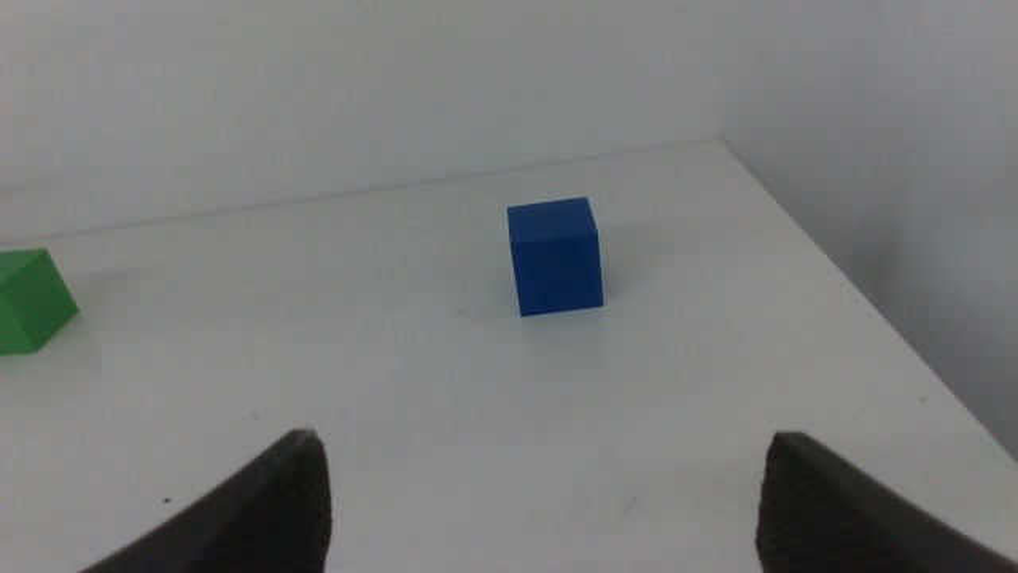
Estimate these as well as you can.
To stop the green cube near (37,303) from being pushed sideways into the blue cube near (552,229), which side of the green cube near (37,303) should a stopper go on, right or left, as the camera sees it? Right.
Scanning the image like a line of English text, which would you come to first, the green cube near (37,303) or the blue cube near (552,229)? The green cube.
